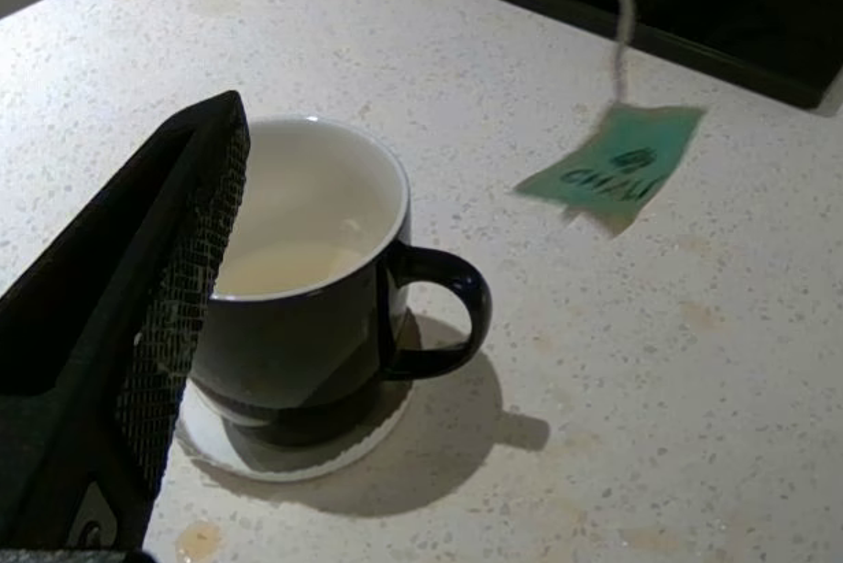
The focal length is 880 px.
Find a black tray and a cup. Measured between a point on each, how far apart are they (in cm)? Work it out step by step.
Black tray: at (773, 32), depth ≈ 53.7 cm
Cup: at (300, 354), depth ≈ 28.4 cm
Difference in the image plane ≈ 26.9 cm
Depth difference = 53.7 − 28.4 = 25.3 cm
Total distance = √(difference in the image plane² + depth difference²) = √(26.9² + 25.3²) = 36.9 cm
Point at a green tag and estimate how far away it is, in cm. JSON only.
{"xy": [616, 169], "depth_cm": 46.4}
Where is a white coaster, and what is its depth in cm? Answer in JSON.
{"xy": [275, 463], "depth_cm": 32.1}
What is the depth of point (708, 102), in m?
0.499
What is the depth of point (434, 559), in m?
0.302
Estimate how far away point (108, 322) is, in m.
0.078
